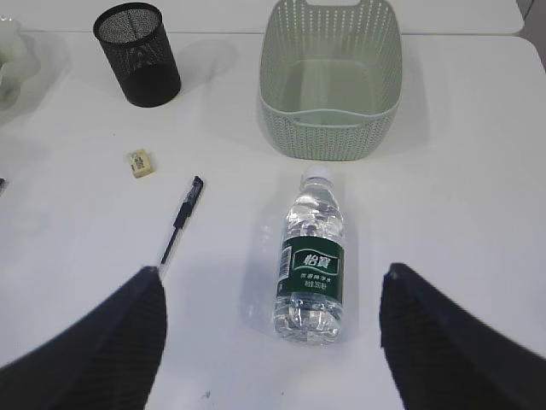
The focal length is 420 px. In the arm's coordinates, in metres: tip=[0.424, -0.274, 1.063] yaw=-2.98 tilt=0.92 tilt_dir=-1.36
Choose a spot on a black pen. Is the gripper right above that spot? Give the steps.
Black pen: pixel (188, 204)
Spot straight below the gripper: (288, 371)
Offset right in the image ≈ -0.106 m
Offset up in the image ≈ 0.173 m
Image right, in the arm's axes = (cos(yaw), sin(yaw)) = (cos(-2.98), sin(-2.98)) = (-0.987, -0.161)
Image up, in the arm's axes = (-sin(yaw), cos(yaw)) = (0.161, -0.987)
Move = offset right × image right + offset up × image up = -0.106 × (-0.987, -0.161) + 0.173 × (0.161, -0.987) = (0.132, -0.154) m
New position = tip + move = (0.424, -0.274) + (0.132, -0.154) = (0.556, -0.428) m
Length of the move = √(0.132² + (-0.154)²) = 0.203 m
Lined up (within 0.02 m)? 0.203 ≥ 0.02, so no
